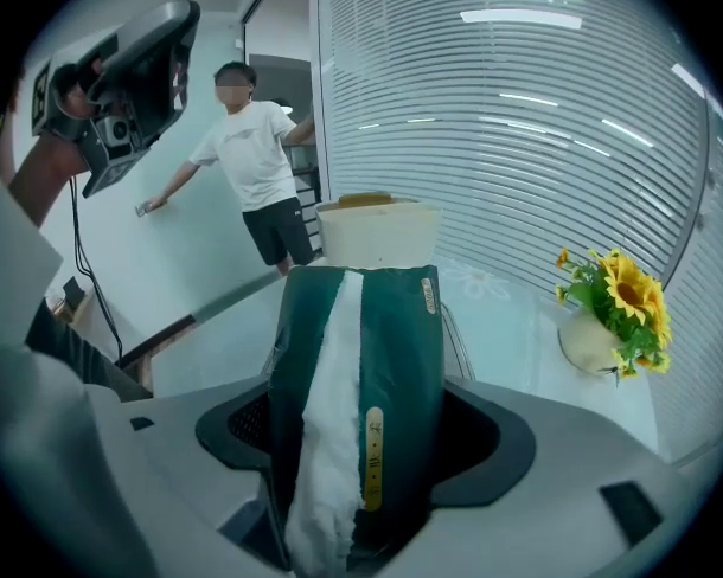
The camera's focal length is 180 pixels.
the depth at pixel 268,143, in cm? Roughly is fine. About 75 cm.
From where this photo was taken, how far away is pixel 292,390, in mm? Approximately 68 mm.
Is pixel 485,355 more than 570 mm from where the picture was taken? No
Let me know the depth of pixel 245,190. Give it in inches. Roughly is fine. Depth: 35 in.
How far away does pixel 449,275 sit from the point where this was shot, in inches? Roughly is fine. Approximately 16 in.
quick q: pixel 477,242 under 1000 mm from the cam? Yes
